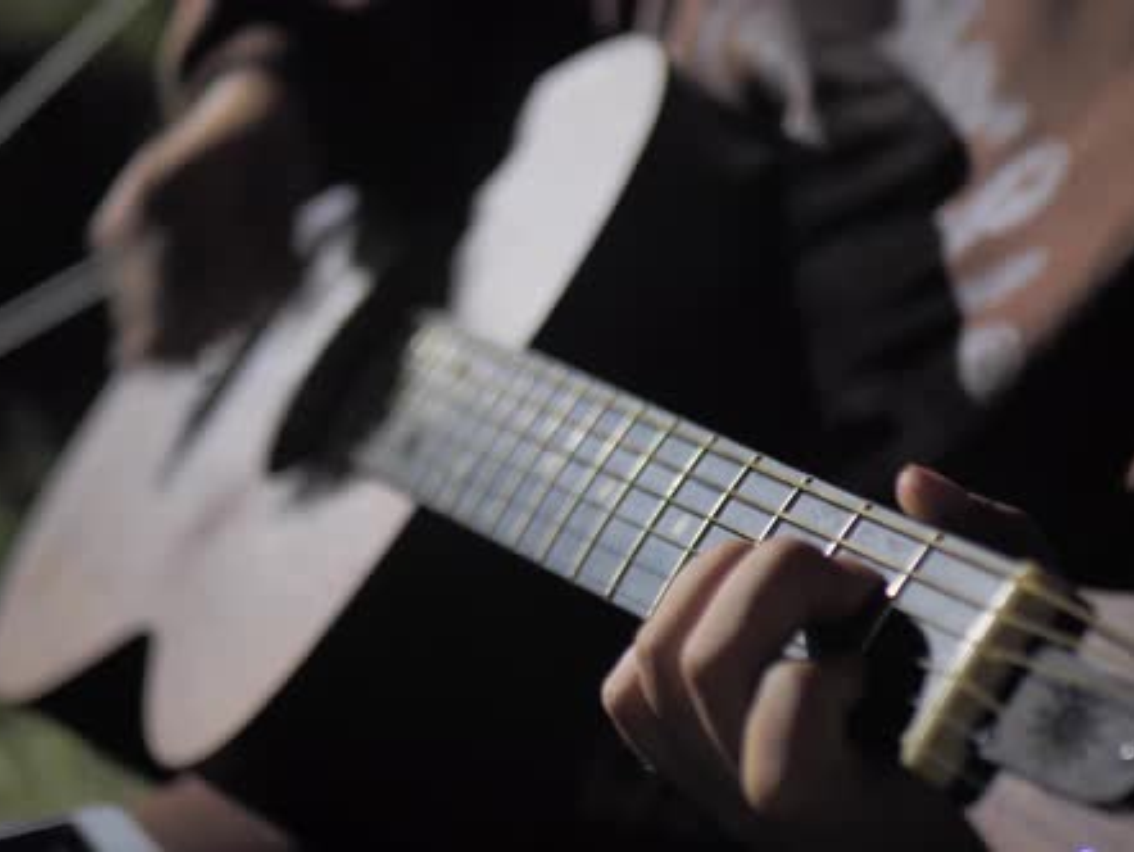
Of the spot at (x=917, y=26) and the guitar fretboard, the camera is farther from the spot at (x=917, y=26).
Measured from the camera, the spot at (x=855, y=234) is 105.0 cm away.
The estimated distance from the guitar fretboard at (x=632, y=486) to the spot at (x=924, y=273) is 24.1 cm.
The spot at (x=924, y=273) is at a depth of 98.3 cm.
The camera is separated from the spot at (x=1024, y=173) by 94.2 cm.
